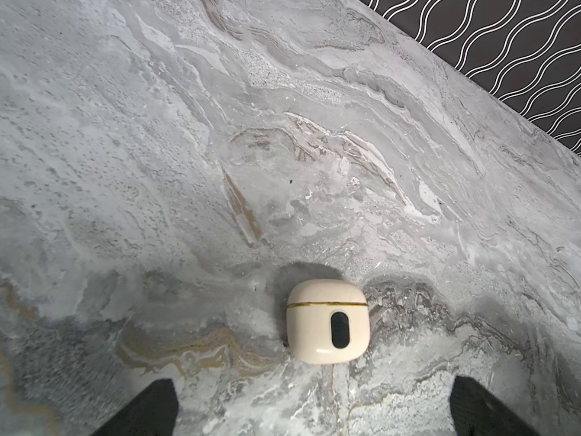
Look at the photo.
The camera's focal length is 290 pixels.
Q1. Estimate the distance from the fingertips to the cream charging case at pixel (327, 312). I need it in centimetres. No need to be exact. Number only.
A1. 7

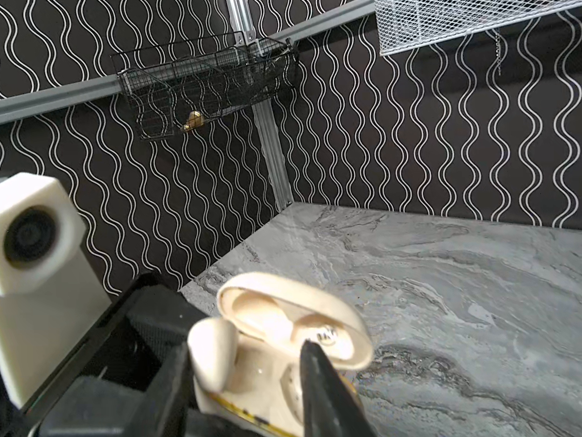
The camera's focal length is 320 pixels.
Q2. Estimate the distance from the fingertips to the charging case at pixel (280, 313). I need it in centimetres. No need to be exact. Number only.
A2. 2

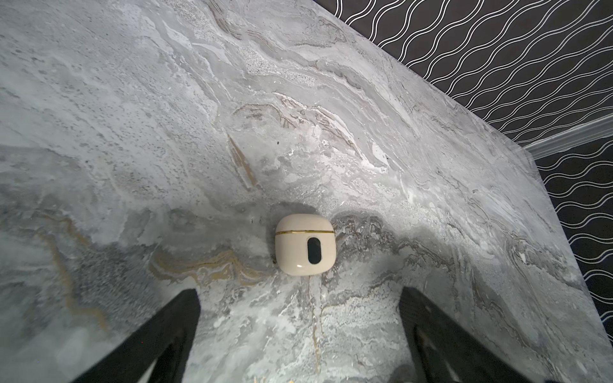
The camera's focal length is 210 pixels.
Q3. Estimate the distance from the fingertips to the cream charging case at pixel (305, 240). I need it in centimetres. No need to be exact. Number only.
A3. 7

